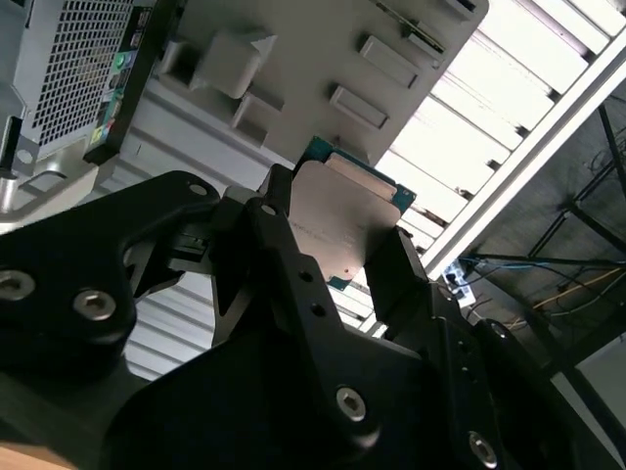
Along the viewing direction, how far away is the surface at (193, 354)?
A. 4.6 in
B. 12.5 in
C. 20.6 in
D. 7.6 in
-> C.
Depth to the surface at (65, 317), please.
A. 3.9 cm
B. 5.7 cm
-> B.
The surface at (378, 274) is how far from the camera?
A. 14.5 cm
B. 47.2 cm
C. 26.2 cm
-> A.
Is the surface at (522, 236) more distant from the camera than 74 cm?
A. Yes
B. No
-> A.
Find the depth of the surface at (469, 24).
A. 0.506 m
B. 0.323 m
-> B.
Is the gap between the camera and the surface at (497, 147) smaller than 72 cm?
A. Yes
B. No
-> A.
